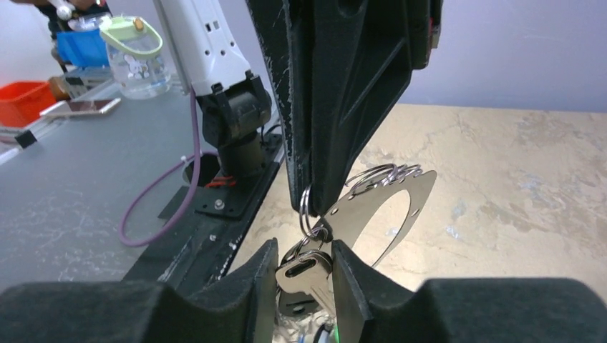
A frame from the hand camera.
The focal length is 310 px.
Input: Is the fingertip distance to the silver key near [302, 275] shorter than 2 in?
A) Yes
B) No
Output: A) Yes
